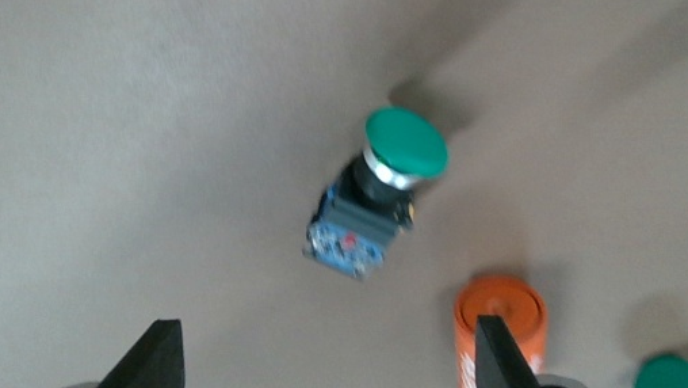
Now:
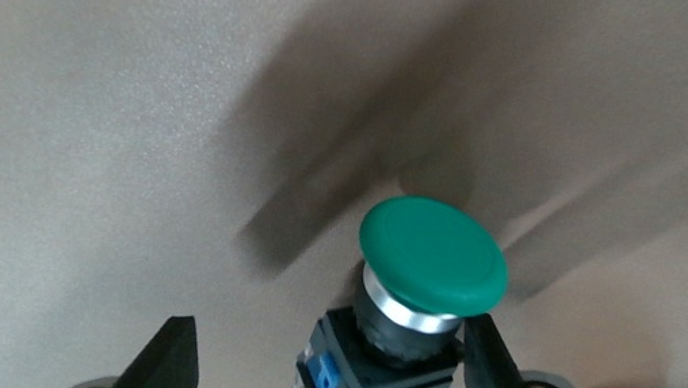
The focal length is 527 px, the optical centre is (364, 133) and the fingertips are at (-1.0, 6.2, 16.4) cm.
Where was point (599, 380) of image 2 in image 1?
[483, 262]
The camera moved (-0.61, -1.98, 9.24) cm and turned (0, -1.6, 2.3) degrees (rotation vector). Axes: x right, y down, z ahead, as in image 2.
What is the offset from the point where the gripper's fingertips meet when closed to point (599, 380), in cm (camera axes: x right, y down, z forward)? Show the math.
In image 1: (483, 262)
Lens distortion: small
Without the rotation = (483, 262) rotated by (0, 1.6, -2.3) degrees = (504, 258)
Shift in y = 258 - 380 = -122 px
Pixels from centre = 258 - 133 = 125 px
Depth = (focal length * move down - pixels from centre * move ahead) / shift = (527 * (-1.98) - 125 * 9.24) / (-122) = (-1043.46 - 1155) / (-122) = -2198.46 / (-122) = 18.0 cm
Right of the camera = (x - centre x) * depth / focal length = (599 - 364) * 18.0 / 527 = 8.0 cm
Down from the camera = (y - centre y) * depth / focal length = (380 - 133) * 18.0 / 527 = 8.4 cm
Offset = (right, down, depth) - fingertips = (8.0, 8.4, 18.0) - (-1.0, 6.2, 16.4) = (9.0, 2.2, 1.6) cm
Between the fingers? no
